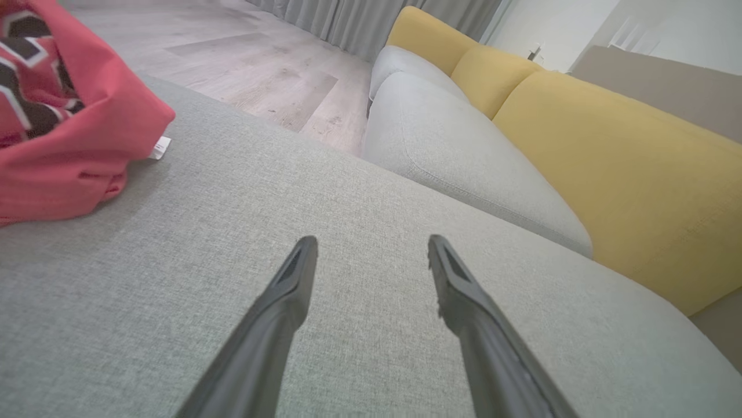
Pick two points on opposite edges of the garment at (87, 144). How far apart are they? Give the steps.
Actual size ≈ 10.0 cm
Edge pixels: (87, 28), (87, 212)
Size in the image = 212 − 28 = 184 px
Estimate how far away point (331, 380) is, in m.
0.149
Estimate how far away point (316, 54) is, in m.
2.421
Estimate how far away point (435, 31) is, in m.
2.336
